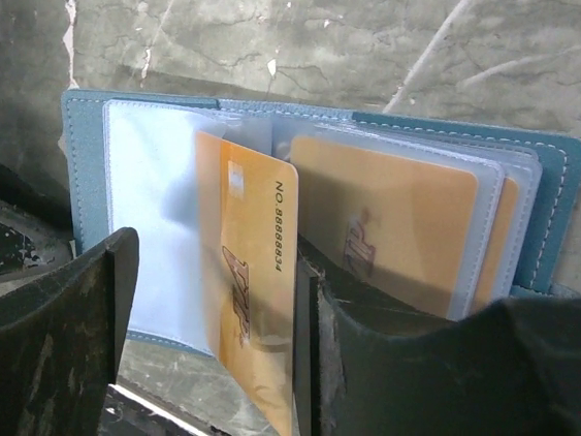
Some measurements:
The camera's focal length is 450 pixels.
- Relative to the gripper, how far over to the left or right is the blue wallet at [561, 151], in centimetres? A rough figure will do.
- It's 9 centimetres to the right.
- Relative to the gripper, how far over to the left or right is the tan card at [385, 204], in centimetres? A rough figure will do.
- It's 5 centimetres to the right.
